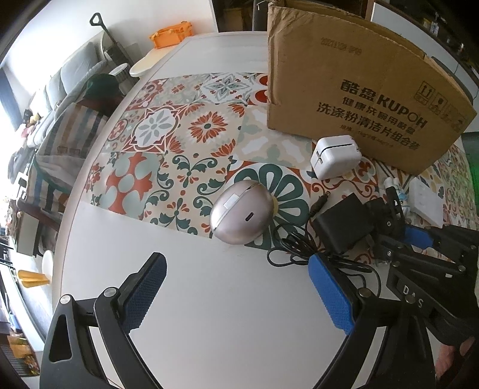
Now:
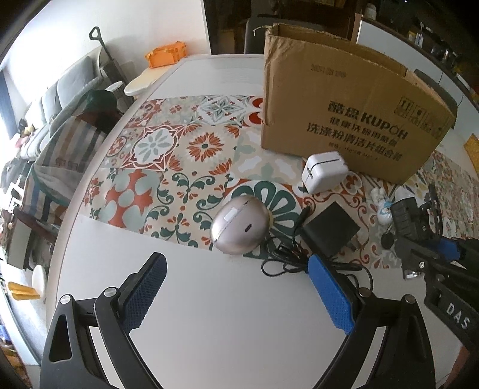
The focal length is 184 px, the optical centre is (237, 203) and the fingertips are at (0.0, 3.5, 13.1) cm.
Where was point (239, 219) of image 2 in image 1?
[239, 207]
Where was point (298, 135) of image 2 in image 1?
[307, 115]
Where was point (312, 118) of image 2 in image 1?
[323, 98]
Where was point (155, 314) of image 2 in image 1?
[156, 310]
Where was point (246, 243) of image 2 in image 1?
[248, 232]
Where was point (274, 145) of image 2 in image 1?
[281, 125]
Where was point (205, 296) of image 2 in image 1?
[204, 287]
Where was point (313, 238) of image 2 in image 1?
[327, 231]
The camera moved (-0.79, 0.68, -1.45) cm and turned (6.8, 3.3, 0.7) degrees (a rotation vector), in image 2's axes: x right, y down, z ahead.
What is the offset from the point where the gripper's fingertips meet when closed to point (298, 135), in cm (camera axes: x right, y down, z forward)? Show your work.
Match in image 1: (307, 115)
Lens distortion: too large to triangulate
Estimated depth ≈ 19.4 cm
Right of the camera ≈ 7.0 cm
Down from the camera ≈ -7.8 cm
Offset = (right, down, depth) - fingertips = (7.0, -7.8, 19.4) - (0.0, 3.5, 13.1) = (7.0, -11.3, 6.3) cm
If I closed now, would that point be between the fingertips? no
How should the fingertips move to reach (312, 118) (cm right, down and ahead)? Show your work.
Match in image 1: (323, 98)
Lens distortion: too large to triangulate
Estimated depth ≈ 16.7 cm
Right of the camera ≈ 7.9 cm
Down from the camera ≈ -8.9 cm
Offset = (right, down, depth) - fingertips = (7.9, -8.9, 16.7) - (0.0, 3.5, 13.1) = (7.9, -12.4, 3.6) cm
If I closed now, would that point be between the fingertips? no
